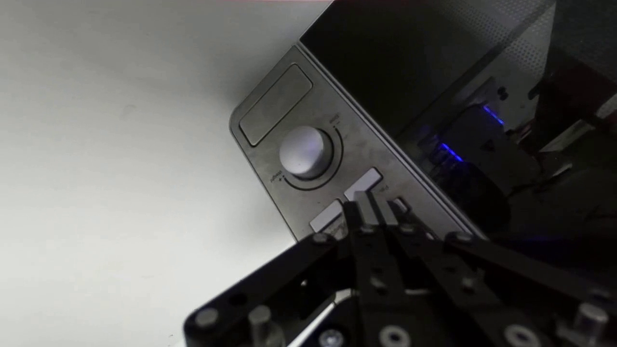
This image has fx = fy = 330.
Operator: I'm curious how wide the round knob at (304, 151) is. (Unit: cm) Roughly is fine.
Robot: Roughly 3cm
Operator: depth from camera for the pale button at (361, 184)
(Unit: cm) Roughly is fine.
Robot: Roughly 18cm
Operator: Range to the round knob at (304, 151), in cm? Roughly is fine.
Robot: Roughly 19cm
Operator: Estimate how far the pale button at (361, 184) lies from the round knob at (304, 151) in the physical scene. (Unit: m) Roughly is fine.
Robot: Roughly 0.04m
